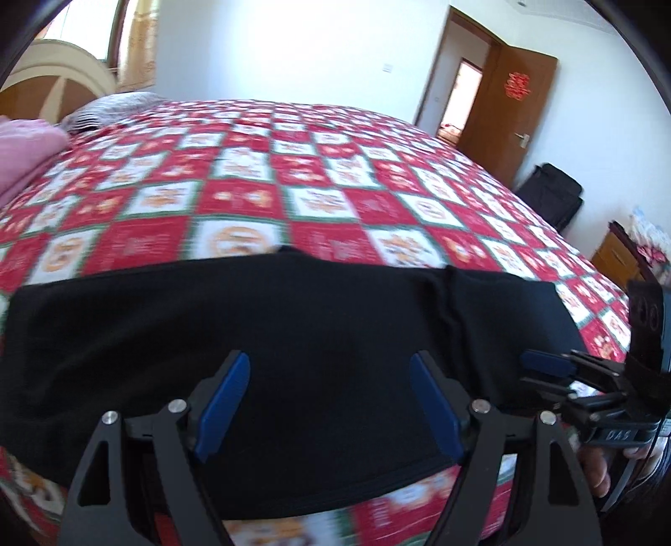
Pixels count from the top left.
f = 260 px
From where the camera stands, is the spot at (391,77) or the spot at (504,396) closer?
the spot at (504,396)
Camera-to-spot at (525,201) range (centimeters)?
164.2 cm
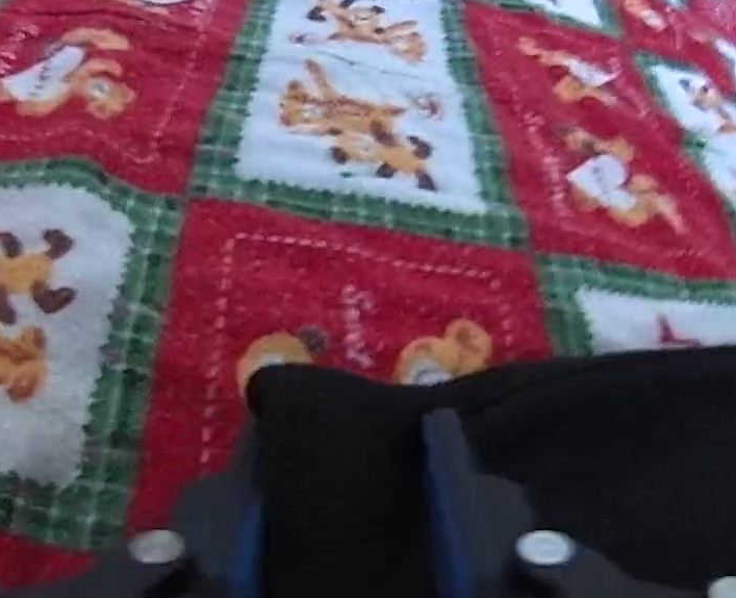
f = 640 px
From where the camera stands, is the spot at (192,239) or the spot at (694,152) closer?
the spot at (192,239)
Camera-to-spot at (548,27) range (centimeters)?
27.8 cm
